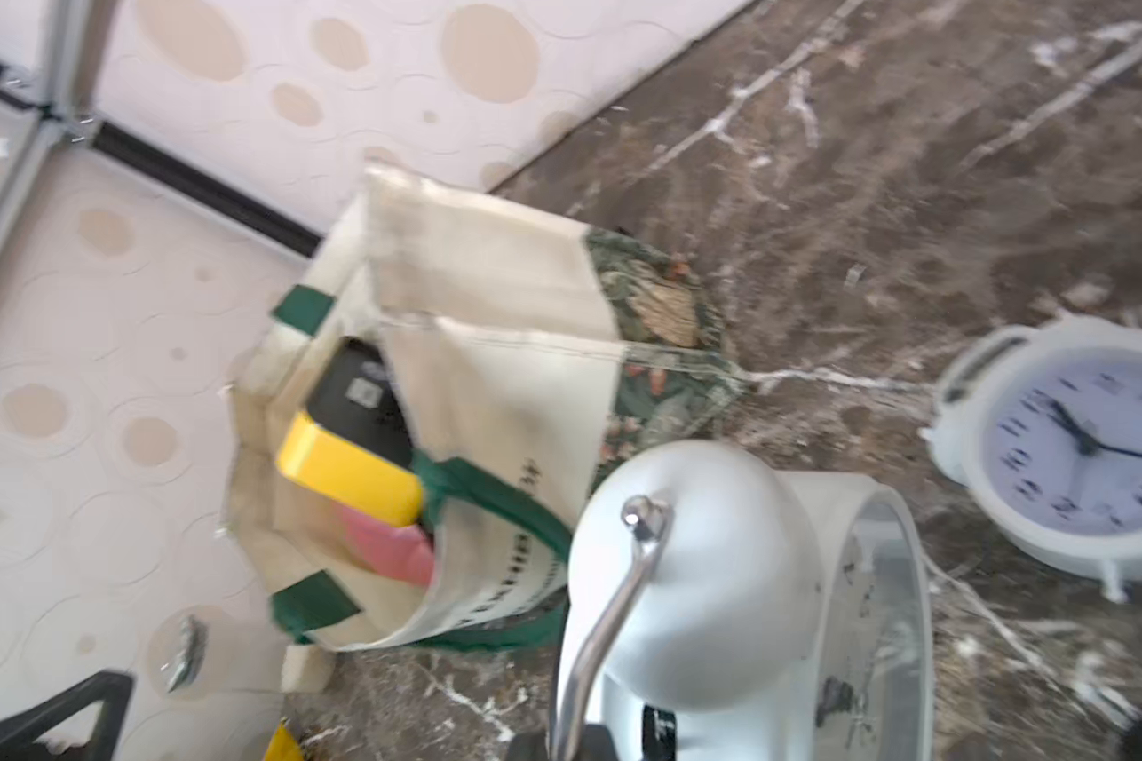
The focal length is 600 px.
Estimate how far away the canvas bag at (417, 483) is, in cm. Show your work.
Actual size ≈ 30.2 cm
Edges: (310, 642), (592, 227)
Size in pixels = √((592 - 310)² + (642 - 227)²) = 502 px
Depth = focal length · actual size / size in pixels = 600 · 30.2 / 502 = 36.1 cm
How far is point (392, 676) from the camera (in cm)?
58.3
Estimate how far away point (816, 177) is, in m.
0.399
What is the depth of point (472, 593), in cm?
30.0
